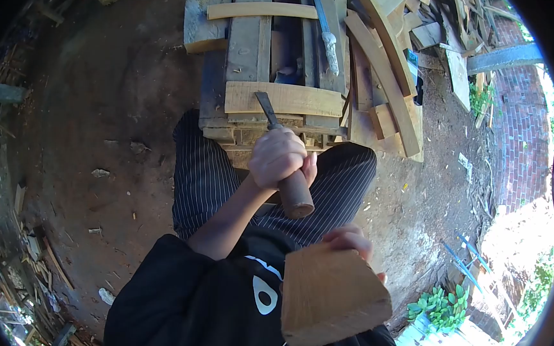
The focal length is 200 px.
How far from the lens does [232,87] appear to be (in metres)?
0.352

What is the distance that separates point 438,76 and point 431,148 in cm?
84.6

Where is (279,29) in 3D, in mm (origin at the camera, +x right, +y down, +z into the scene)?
(13, -379, 418)

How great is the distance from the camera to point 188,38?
33.6 cm

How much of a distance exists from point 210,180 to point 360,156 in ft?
1.324

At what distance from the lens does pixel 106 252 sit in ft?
3.009

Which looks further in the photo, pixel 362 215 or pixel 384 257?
pixel 384 257

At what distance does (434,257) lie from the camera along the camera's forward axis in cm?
155.3

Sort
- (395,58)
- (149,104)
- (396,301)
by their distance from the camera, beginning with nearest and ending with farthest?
(395,58) < (149,104) < (396,301)

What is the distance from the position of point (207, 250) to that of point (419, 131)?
0.666m

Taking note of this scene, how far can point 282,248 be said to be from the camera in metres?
0.352

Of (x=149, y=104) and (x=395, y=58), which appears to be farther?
(x=149, y=104)

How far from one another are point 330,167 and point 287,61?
0.303 m

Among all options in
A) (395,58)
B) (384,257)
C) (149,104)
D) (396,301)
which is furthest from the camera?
(396,301)

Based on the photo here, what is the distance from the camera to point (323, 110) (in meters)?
0.393

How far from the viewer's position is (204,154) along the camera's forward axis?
0.465m

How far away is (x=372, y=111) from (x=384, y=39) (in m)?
0.236

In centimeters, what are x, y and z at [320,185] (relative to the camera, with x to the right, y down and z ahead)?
(11.2, 3.1, 50.3)

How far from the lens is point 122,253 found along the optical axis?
93.5 centimetres

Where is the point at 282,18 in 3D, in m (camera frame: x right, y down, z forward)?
(0.021, -0.419, 0.412)

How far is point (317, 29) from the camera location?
377mm

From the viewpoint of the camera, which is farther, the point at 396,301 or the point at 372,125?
the point at 396,301

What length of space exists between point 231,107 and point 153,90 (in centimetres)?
91.1
